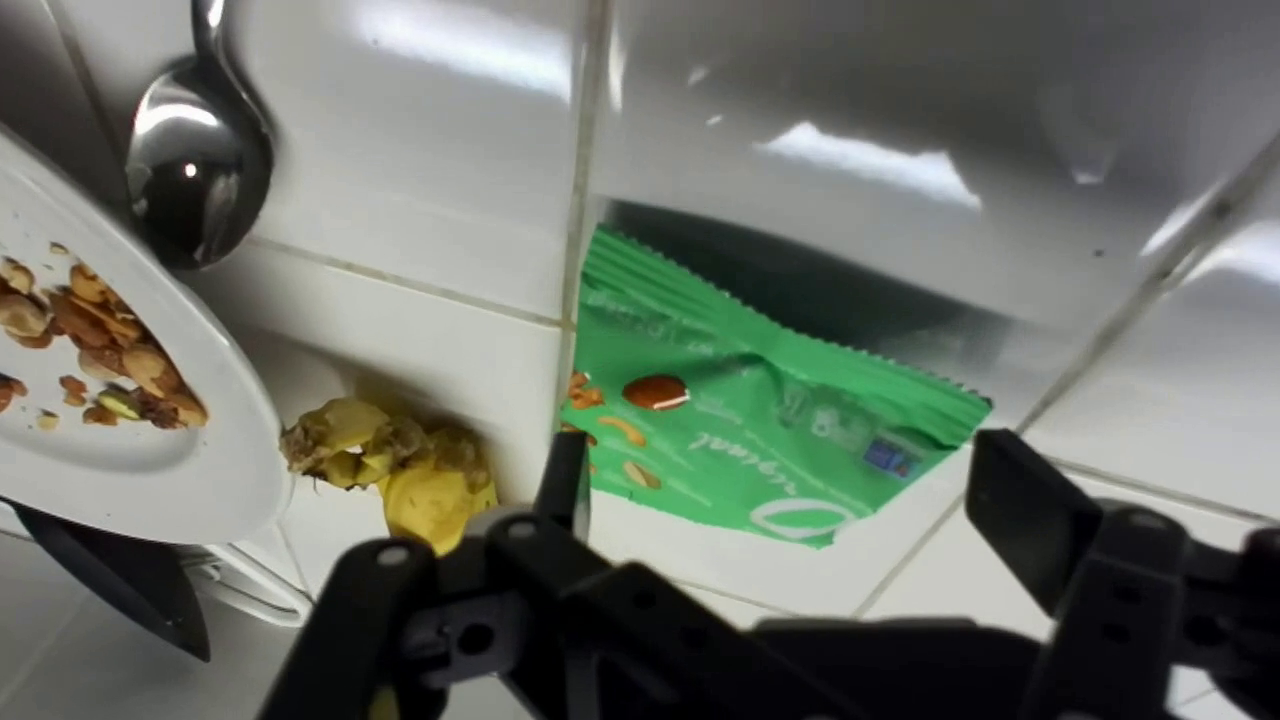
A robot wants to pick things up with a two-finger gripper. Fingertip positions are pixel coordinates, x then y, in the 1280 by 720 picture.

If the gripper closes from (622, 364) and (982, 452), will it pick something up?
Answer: No

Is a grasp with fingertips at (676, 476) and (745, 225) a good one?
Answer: Yes

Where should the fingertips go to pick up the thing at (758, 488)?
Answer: [[584, 444], [772, 232]]

